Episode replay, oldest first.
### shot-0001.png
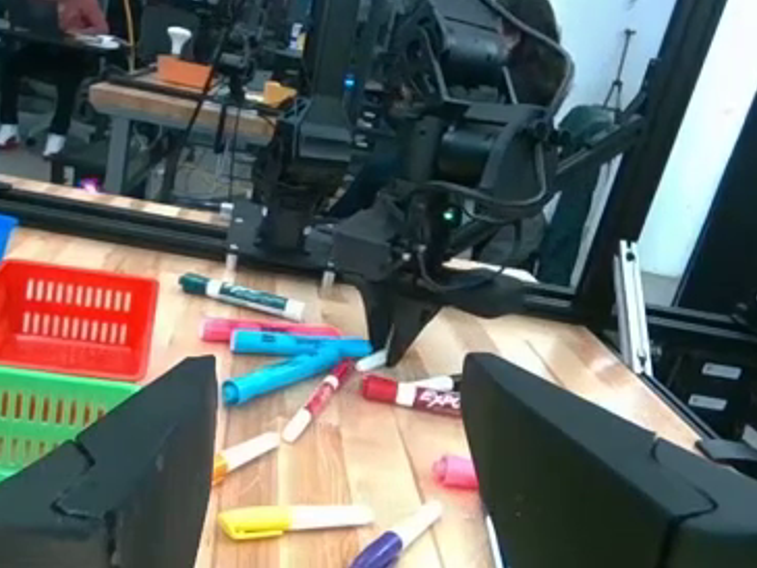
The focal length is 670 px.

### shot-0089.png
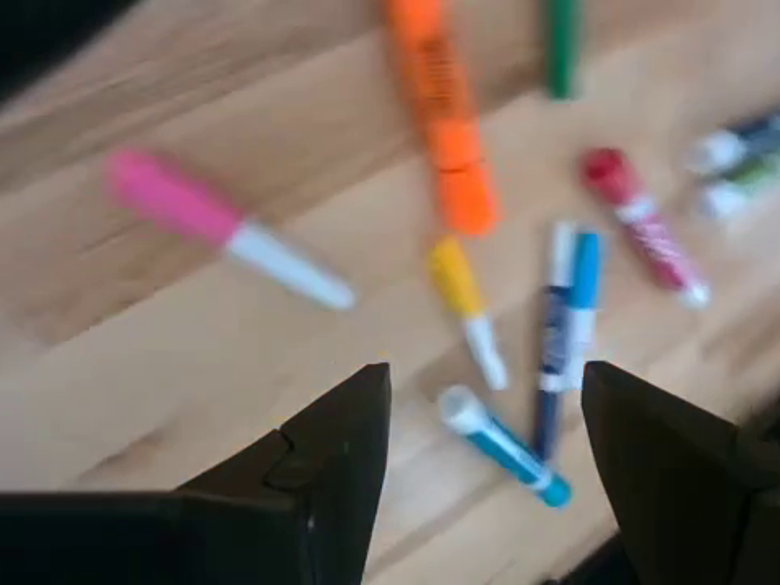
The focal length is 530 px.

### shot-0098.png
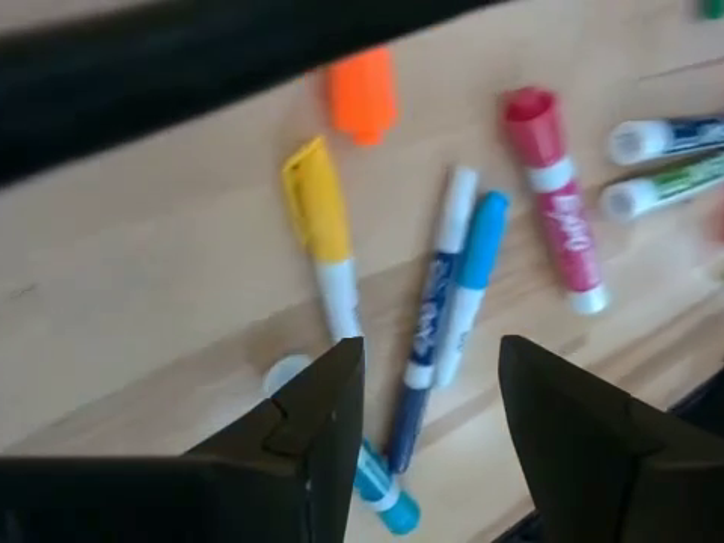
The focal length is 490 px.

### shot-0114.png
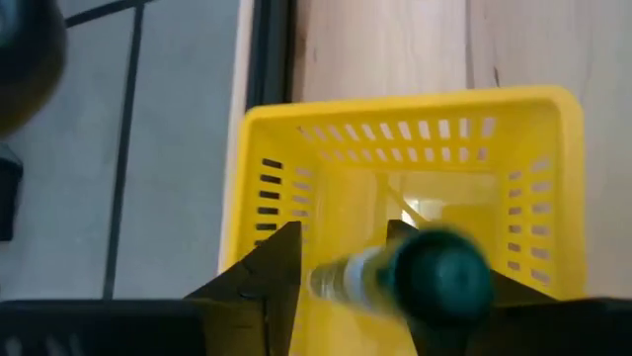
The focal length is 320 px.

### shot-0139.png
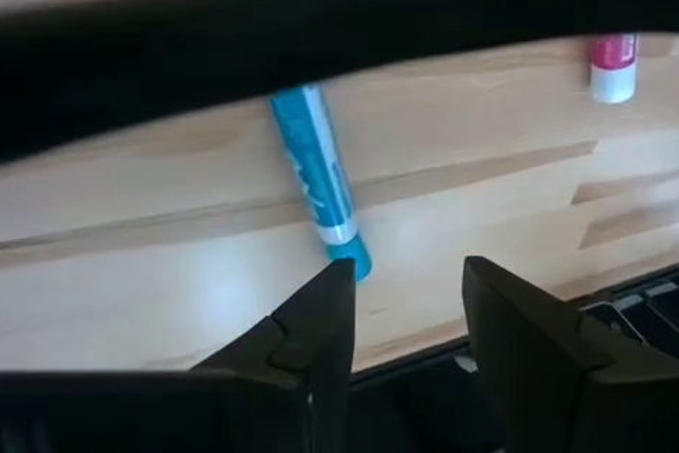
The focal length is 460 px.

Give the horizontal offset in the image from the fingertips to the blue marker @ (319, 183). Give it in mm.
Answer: 29 millimeters to the left
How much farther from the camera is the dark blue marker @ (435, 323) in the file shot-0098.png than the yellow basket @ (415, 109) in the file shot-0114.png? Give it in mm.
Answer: 85 millimeters
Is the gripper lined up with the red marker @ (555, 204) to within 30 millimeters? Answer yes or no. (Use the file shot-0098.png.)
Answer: no
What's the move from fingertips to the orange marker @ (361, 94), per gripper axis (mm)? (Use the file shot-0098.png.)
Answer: 19 millimeters to the left / 57 millimeters up / 44 millimeters forward
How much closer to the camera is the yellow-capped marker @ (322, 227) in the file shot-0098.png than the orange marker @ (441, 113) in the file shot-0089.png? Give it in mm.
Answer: 34 millimeters
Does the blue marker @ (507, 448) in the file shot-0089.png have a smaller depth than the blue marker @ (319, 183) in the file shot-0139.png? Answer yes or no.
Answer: no
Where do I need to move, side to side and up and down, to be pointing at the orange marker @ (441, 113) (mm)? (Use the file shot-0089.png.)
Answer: 11 millimeters to the left / 53 millimeters up
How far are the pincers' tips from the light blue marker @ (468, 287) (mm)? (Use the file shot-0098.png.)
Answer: 86 millimeters
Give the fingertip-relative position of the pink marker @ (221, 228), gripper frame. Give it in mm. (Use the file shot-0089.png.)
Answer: 79 millimeters to the left / 20 millimeters up / 64 millimeters forward
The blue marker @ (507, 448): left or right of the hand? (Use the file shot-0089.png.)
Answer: right
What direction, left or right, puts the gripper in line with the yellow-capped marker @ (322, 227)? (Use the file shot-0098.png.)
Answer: left
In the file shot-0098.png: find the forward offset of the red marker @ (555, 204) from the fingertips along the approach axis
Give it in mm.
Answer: 94 millimeters
